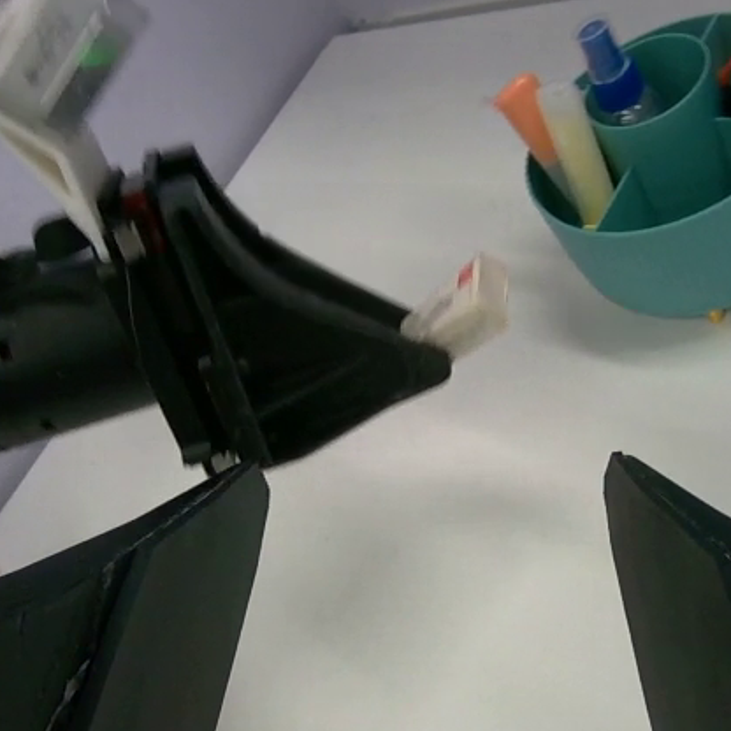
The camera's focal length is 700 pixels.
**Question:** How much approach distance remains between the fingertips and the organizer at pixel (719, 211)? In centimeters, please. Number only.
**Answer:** 17.1

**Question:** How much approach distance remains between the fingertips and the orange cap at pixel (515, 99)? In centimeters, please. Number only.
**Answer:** 25.0

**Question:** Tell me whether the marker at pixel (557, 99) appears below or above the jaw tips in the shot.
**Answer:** Above

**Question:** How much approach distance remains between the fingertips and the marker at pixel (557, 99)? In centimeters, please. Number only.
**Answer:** 23.3

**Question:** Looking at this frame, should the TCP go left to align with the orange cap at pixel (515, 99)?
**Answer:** No

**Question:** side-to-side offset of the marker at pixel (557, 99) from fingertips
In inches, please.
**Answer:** 2.1 right

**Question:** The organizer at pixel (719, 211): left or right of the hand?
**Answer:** right

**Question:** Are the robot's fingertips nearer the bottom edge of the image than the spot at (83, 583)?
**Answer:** No

